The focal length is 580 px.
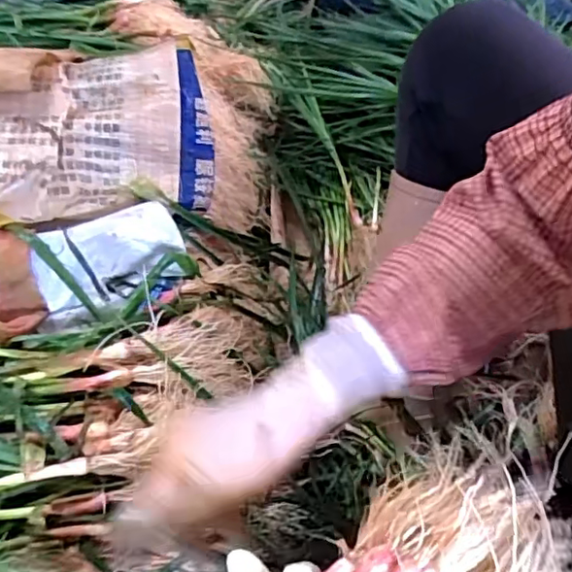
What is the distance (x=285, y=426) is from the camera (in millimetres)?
353

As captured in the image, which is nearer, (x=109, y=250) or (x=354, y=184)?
(x=109, y=250)

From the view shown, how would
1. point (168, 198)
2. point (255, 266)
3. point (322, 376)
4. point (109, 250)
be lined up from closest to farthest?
point (322, 376) < point (109, 250) < point (168, 198) < point (255, 266)

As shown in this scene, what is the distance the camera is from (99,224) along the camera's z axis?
598 mm

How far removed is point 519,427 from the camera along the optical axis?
599 millimetres

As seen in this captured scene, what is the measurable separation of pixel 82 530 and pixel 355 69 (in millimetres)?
651

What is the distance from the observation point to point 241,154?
30.03 inches

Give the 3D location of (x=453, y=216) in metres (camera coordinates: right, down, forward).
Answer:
(0.116, -0.048, 0.384)

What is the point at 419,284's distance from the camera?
14.02 inches

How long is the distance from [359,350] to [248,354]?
241 millimetres

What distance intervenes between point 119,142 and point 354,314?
408mm

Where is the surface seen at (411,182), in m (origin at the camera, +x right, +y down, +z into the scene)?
(0.119, -0.097, 0.525)

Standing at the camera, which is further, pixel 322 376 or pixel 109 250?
pixel 109 250

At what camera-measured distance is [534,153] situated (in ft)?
1.07

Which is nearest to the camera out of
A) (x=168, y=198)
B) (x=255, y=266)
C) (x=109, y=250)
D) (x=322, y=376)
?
(x=322, y=376)

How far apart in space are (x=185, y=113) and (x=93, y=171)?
0.12 meters

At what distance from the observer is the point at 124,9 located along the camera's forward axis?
0.88m

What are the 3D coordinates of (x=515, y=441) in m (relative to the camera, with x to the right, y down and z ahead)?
(0.245, 0.162, 0.596)

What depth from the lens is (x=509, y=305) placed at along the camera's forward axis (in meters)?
0.37

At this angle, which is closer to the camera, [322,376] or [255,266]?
[322,376]

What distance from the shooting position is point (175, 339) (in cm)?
52.7

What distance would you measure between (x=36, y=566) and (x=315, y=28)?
80.6cm

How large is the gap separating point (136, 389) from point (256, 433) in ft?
0.64
